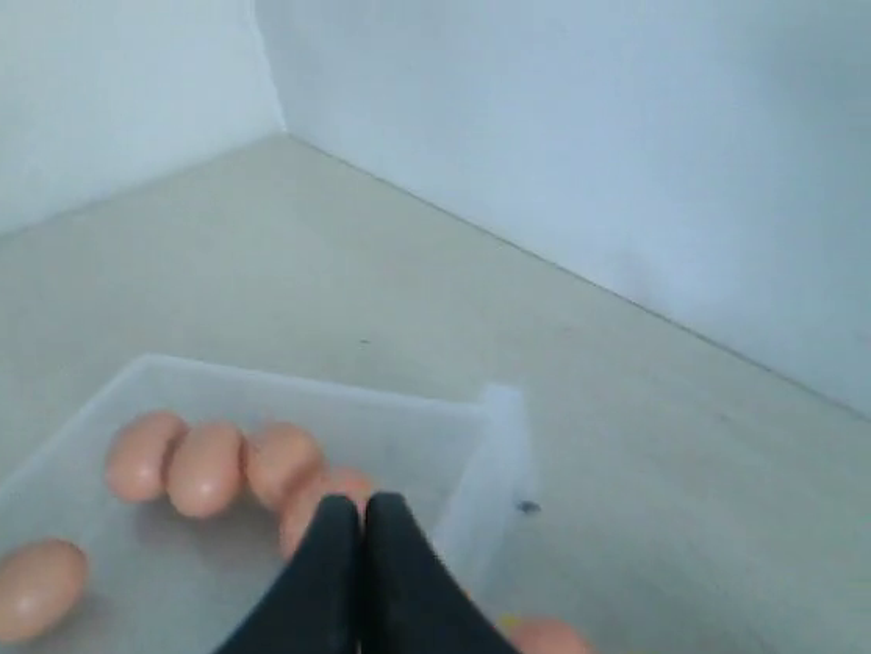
Before the grasp: does the matte orange-brown oval egg at pixel (x=205, y=481) fit within a 67 millimetres grip aperture? True or false?
true

